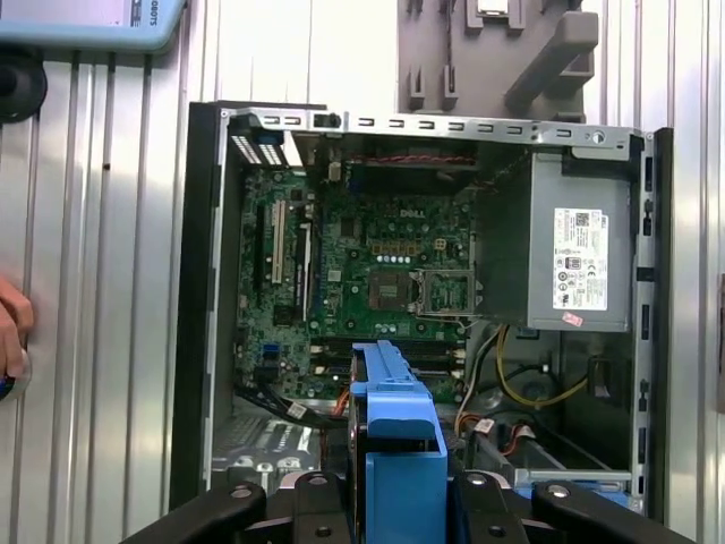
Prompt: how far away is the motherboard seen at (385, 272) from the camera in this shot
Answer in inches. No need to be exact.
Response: roughly 19 in

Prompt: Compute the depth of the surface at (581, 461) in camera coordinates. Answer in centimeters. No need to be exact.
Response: roughly 37 cm

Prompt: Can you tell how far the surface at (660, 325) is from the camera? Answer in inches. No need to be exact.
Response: roughly 13 in

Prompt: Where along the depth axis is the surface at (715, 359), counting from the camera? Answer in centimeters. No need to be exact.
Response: roughly 51 cm

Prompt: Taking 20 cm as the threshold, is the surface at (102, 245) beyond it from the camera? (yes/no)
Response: yes

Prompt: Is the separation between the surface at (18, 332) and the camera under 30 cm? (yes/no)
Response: no

